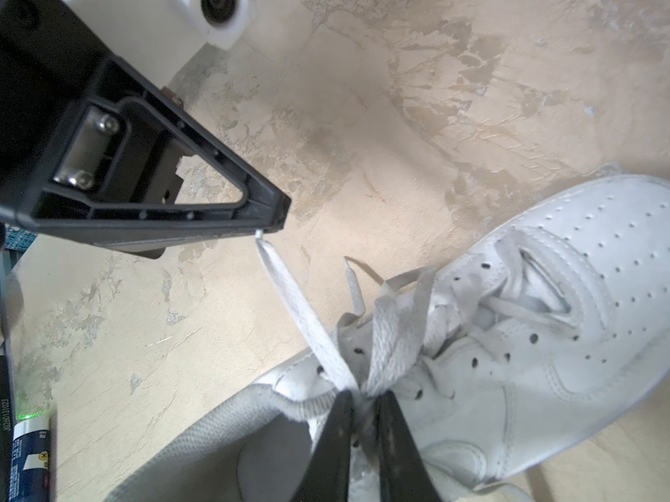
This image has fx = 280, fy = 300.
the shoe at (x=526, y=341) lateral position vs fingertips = 2.5 inches right
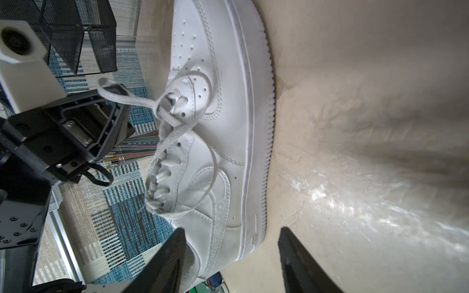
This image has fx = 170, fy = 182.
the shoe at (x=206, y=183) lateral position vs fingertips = 0.8 inches left
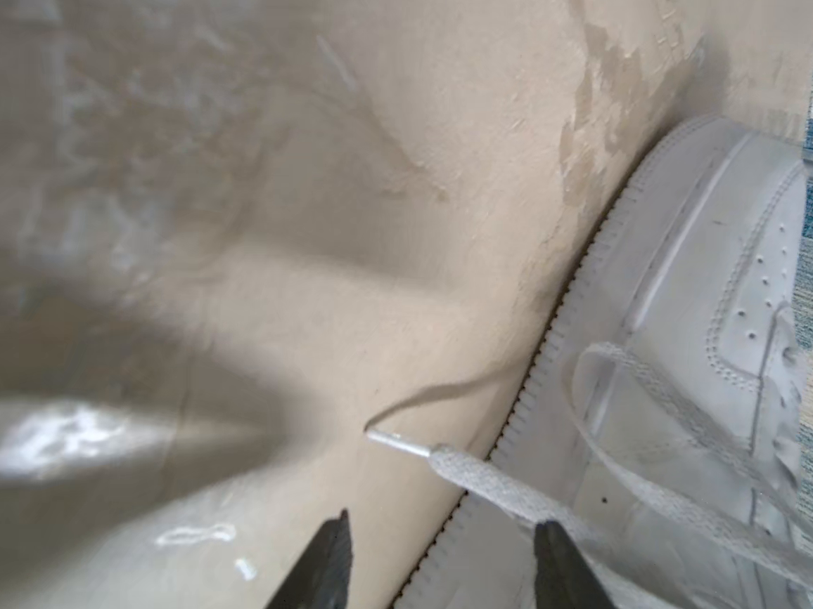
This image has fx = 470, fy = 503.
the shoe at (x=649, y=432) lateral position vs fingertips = 2.7 inches right
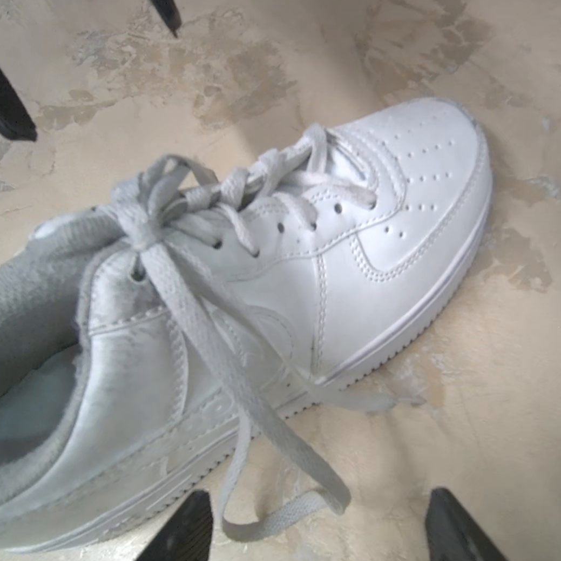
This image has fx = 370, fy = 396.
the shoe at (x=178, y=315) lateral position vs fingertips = 1.5 inches left
